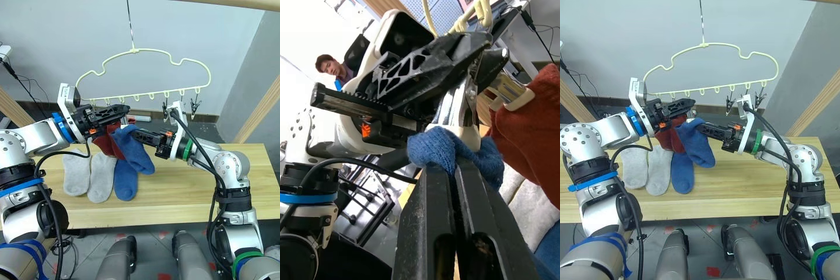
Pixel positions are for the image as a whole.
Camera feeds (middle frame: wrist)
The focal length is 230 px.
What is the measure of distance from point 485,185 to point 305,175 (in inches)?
8.58

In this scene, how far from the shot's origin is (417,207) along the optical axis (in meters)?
0.07

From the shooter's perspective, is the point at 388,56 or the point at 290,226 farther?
the point at 290,226

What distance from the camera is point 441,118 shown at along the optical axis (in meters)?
0.11

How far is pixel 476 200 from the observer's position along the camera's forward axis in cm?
6.5

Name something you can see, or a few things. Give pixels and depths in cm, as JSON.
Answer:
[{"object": "small metal clip", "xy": [505, 90], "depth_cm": 15.6}]

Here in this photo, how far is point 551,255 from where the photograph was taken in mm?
272

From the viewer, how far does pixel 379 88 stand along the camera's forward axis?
137 mm

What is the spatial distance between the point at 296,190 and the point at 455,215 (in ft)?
0.71

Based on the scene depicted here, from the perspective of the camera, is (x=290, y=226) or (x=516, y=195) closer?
(x=290, y=226)

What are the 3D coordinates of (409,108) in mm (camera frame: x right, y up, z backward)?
(-6, 18, -133)

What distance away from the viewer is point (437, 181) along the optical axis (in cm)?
7.3

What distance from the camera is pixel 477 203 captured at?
0.06m

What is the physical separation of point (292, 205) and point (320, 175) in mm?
38

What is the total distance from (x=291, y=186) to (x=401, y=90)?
0.596 feet

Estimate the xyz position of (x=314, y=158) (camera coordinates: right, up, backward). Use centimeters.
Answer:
(-11.1, -1.9, -24.1)

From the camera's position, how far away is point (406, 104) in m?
0.13

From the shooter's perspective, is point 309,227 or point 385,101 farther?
point 309,227
